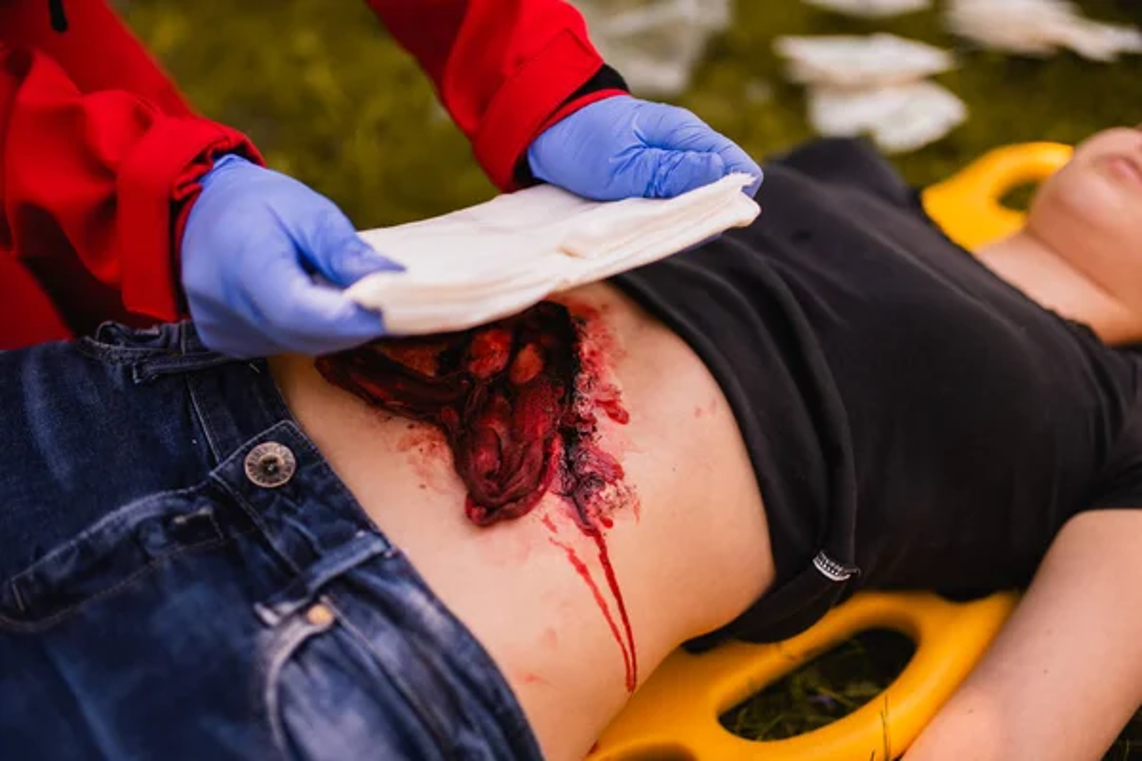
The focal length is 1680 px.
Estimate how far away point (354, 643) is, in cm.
82.4
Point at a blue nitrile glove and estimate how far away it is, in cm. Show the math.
Pixel: (634, 151)
Endpoints: (528, 149), (760, 168)
Apparent size = √((760 - 528)² + (168 - 149)²) = 233 px
True size ≈ 13.3 cm
Distance from the camera = focal length × true size / apparent size = 1680 × 13.3 / 233 = 95.9 cm
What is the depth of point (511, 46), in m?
0.996
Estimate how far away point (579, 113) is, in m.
0.984
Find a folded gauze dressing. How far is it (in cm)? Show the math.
Pixel: (533, 250)
Endpoints: (347, 292), (750, 200)
Apparent size = √((750 - 347)² + (292 - 200)²) = 413 px
True size ≈ 21.0 cm
Distance from the camera = focal length × true size / apparent size = 1680 × 21.0 / 413 = 85.4 cm
